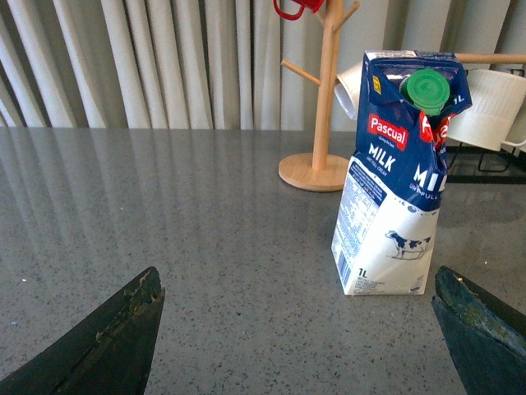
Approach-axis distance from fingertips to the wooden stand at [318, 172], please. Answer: Estimated 38.3cm.
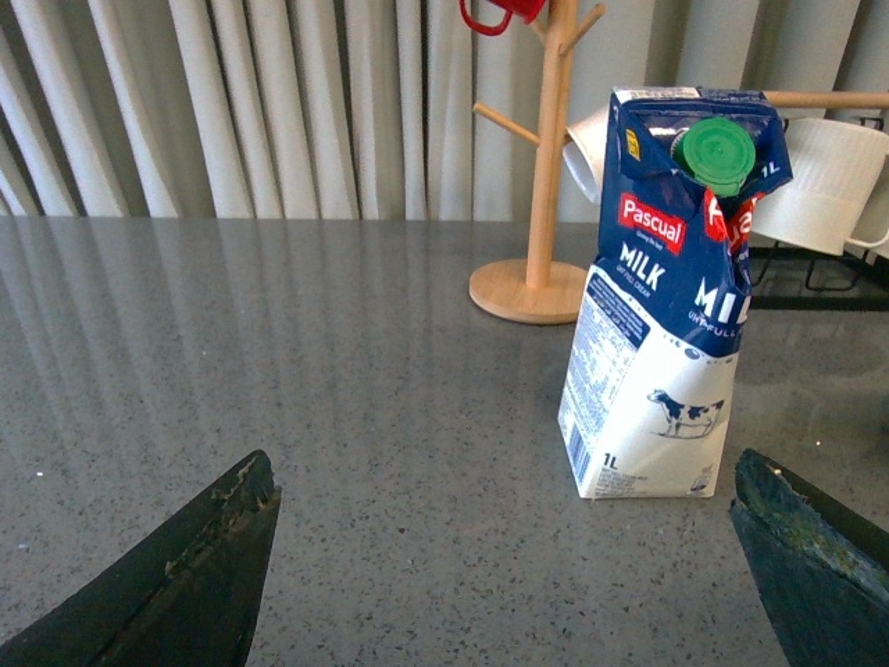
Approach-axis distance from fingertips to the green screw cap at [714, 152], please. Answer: Estimated 15.4cm.
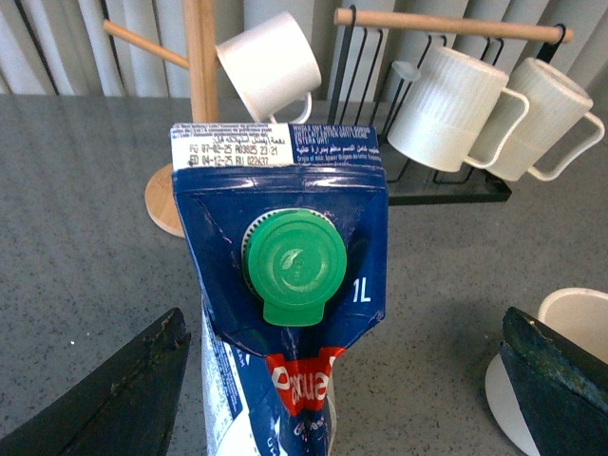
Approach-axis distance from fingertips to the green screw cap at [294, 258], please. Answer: Estimated 1.2cm.
